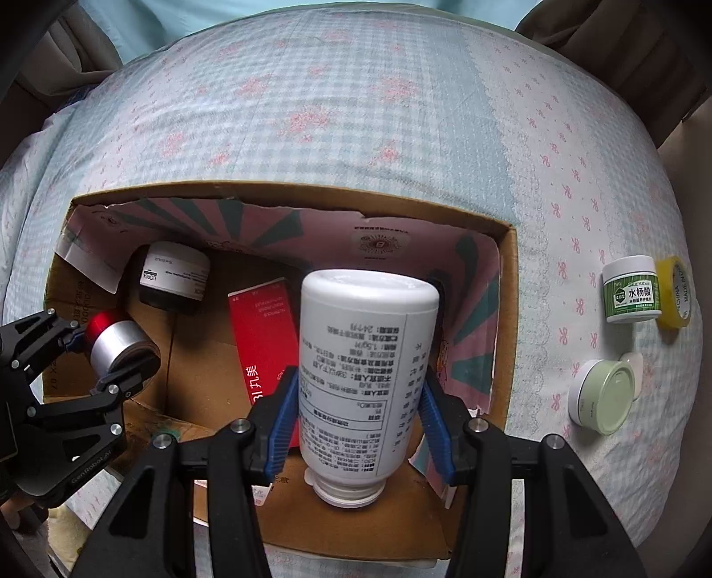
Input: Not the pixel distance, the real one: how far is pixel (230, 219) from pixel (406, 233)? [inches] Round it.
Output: about 4 inches
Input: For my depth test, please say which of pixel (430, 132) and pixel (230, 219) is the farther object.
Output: pixel (430, 132)
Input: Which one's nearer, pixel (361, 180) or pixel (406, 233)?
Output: pixel (406, 233)
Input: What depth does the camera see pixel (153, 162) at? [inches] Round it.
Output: about 9 inches
